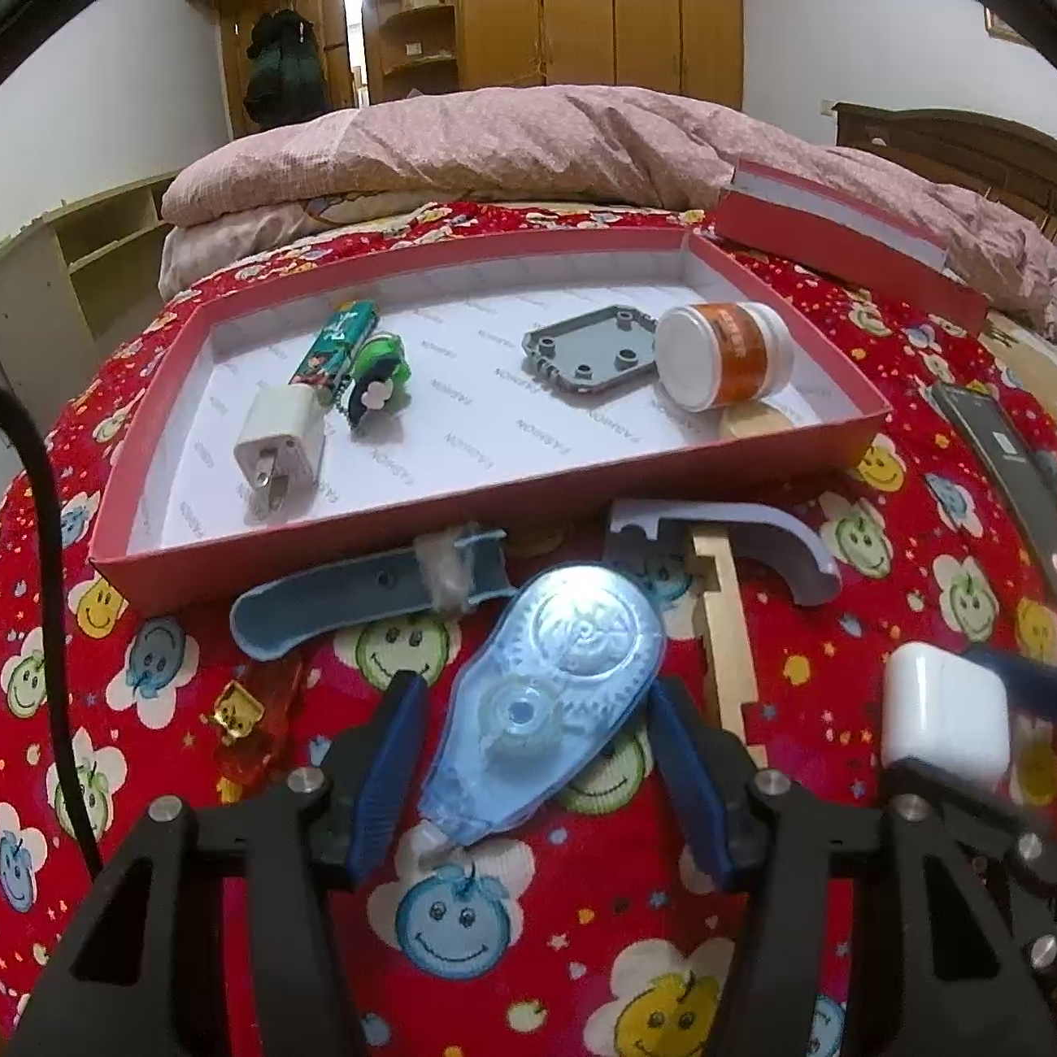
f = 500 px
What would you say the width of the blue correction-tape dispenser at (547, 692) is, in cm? 3.7 centimeters
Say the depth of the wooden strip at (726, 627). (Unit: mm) 122 millimeters
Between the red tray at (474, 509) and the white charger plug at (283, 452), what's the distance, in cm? 7.2 centimeters
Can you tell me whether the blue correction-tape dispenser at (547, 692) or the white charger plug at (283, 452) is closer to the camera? The blue correction-tape dispenser
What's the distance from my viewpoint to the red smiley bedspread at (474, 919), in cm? 9.0 centimeters
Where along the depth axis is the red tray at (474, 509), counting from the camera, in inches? 4.9 inches
